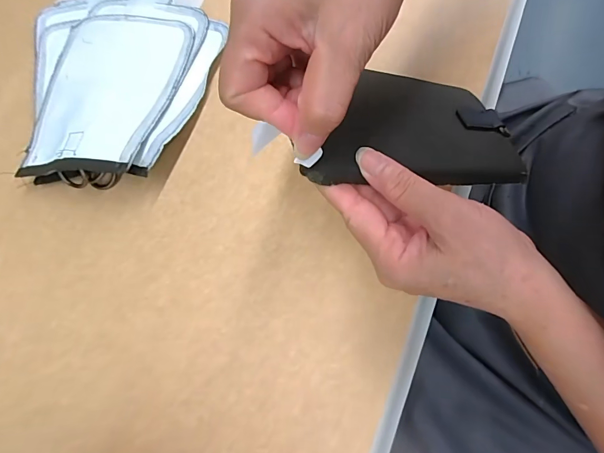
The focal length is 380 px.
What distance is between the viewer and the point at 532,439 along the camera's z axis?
358 mm

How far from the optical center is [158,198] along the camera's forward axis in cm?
35.7

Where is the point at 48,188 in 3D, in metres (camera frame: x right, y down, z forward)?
(-0.232, -0.037, 0.373)

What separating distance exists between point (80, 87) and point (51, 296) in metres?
0.190

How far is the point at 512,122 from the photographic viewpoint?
0.426 metres

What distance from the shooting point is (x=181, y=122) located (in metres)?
0.355

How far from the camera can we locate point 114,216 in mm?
359

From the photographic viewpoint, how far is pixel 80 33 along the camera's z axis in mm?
399

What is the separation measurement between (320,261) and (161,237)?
0.141m

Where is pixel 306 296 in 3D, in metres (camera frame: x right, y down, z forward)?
(0.005, 0.056, 0.317)

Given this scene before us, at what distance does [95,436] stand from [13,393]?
78 mm

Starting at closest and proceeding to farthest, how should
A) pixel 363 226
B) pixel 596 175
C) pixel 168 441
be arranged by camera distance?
pixel 363 226
pixel 596 175
pixel 168 441

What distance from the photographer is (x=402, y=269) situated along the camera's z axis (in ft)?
0.679

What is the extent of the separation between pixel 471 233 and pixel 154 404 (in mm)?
268

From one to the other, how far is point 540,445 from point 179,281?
0.362m

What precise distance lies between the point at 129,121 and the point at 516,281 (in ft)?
1.072

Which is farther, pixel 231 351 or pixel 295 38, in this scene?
pixel 231 351

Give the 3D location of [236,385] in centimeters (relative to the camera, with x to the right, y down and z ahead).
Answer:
(-4.8, 12.1, 31.0)

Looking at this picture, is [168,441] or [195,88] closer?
[168,441]

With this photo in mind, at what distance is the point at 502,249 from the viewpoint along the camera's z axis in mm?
189

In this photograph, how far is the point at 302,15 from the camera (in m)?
0.160

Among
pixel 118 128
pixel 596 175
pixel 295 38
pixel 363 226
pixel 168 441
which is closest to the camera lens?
pixel 295 38
